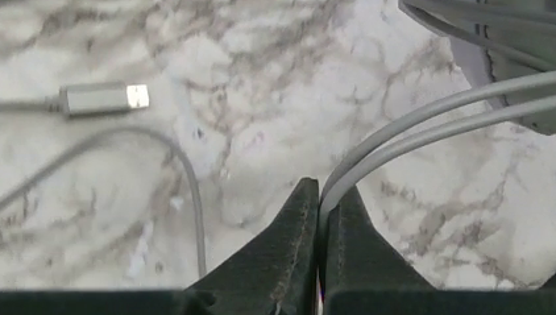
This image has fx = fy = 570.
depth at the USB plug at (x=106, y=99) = 34 centimetres
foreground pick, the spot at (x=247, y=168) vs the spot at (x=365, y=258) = The spot at (x=365, y=258)
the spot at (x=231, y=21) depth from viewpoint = 40 centimetres
